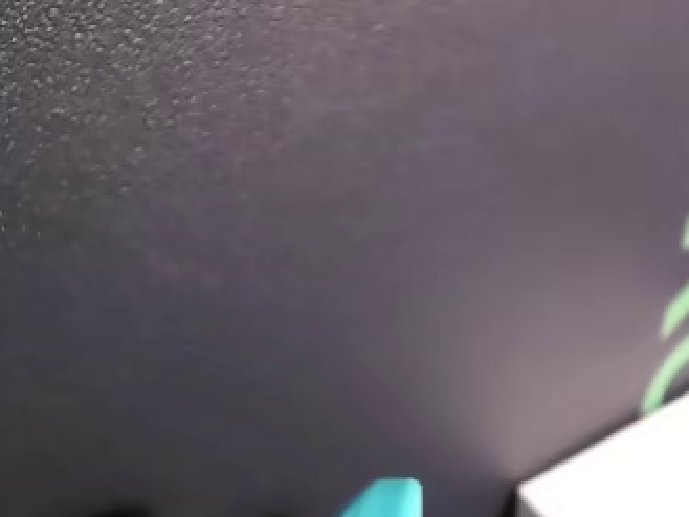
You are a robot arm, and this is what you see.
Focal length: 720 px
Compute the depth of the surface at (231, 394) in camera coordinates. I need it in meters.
Depth: 0.122 m.
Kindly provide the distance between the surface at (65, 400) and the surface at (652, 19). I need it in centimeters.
Estimated: 12.6 cm.
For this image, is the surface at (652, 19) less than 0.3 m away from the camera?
yes
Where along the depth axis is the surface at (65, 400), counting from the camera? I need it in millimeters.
The depth is 105 mm.
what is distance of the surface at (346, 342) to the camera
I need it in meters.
I'd say 0.132 m.
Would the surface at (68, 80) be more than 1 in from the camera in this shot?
yes
